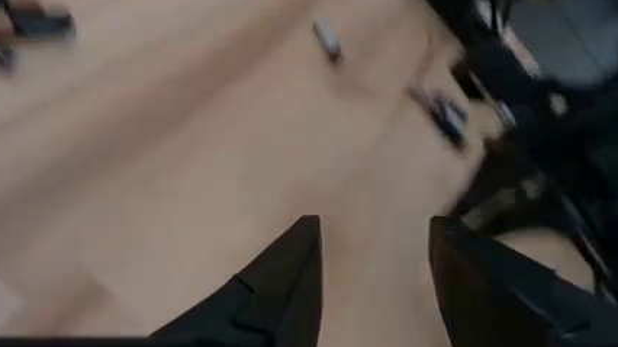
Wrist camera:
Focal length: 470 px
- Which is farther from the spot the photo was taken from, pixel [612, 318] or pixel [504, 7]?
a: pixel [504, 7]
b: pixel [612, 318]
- a
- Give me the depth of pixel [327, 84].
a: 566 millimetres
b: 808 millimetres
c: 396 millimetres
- c
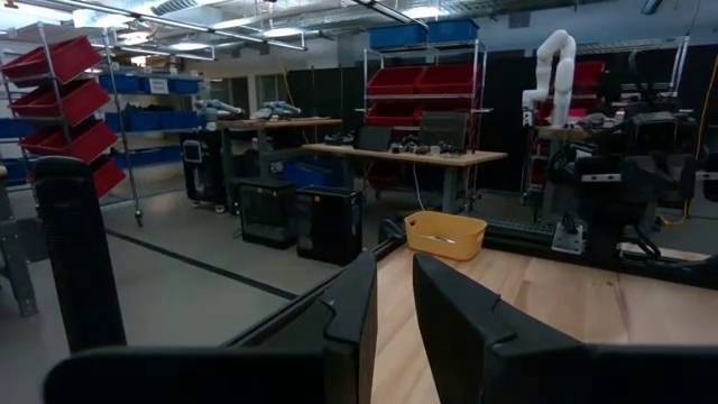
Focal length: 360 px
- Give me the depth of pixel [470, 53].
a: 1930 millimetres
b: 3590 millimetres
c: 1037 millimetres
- b
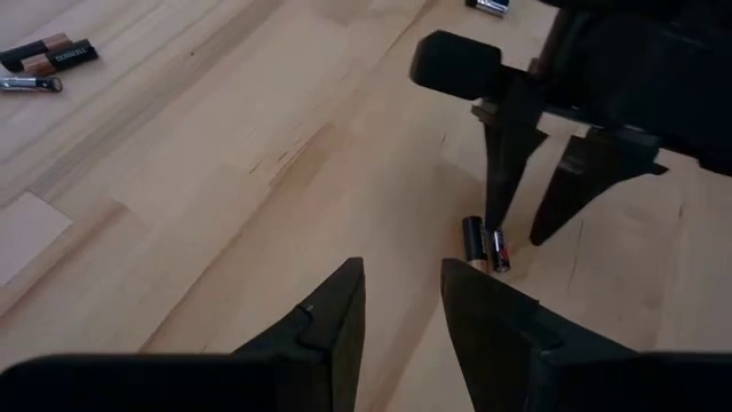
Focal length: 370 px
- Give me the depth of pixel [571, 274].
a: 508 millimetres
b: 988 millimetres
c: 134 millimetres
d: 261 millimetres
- d
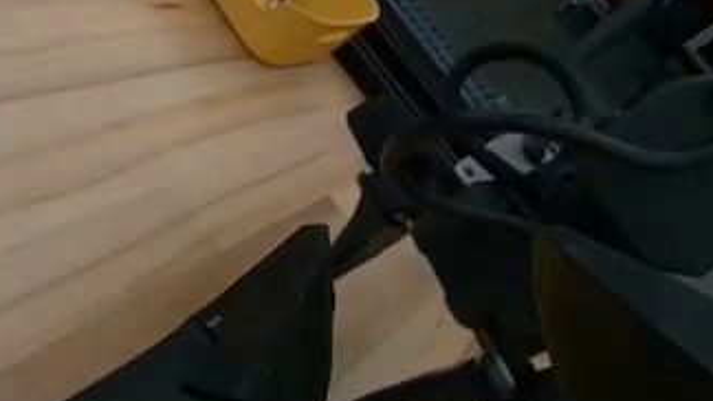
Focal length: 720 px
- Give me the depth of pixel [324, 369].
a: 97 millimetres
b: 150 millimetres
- a
